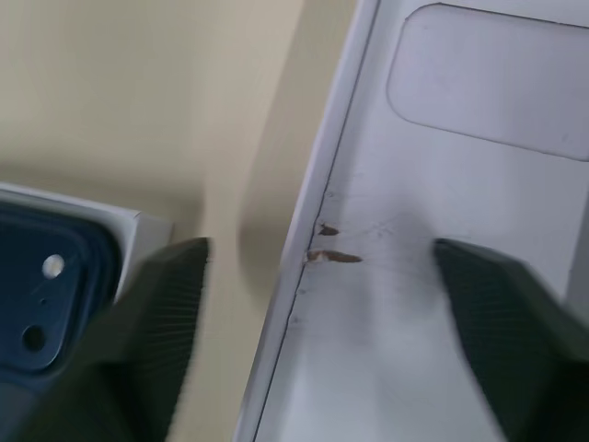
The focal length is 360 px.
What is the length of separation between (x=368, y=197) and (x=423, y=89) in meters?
0.034

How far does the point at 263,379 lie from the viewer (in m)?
0.098

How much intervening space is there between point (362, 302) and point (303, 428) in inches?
1.48

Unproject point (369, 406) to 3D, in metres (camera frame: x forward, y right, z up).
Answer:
(0.096, 0.021, -0.049)

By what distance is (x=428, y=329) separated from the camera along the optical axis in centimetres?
9.7

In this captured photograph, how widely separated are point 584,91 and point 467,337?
0.074m

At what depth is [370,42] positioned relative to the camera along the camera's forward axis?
10.4 centimetres

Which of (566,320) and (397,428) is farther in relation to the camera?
(397,428)

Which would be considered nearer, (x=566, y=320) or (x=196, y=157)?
(x=566, y=320)

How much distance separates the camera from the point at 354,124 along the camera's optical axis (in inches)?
4.09

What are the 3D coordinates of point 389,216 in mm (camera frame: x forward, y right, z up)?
(101, 28, 1)

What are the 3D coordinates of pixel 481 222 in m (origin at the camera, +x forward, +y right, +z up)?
(0.098, 0.052, 0.000)

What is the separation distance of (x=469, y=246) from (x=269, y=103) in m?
0.070

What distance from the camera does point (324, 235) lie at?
0.103m

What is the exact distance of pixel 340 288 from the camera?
10.1 centimetres

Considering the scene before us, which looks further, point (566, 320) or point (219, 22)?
point (219, 22)

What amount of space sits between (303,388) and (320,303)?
2.3 cm

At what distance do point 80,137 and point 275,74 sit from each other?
67mm

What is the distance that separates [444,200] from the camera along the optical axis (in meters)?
0.100

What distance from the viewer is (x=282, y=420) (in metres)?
0.098

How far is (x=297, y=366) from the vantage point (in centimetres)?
9.9
